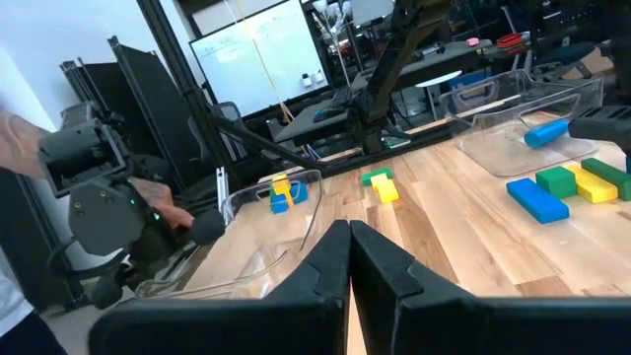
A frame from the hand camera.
Prompt: In the approach direction, what's the distance between the fingertips and the green block located at (x=555, y=178)?
A) 0.27 meters B) 0.13 meters
Response: A

Prompt: State whether the yellow block located at (x=598, y=191) appears left or right of the gripper.
A) right B) left
Response: A

Prompt: Along the approach axis only, how far from the fingertips to the yellow block located at (x=598, y=191)?
A) 0.24 meters B) 0.41 meters C) 0.71 meters
Response: A

